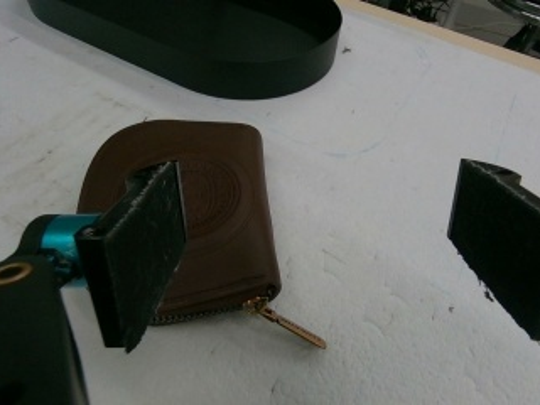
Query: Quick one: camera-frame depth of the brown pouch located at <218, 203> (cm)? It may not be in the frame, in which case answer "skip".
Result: About 16.3 centimeters from the camera.
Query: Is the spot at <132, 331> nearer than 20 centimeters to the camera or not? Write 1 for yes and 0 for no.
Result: 1
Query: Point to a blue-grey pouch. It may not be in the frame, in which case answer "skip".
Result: skip
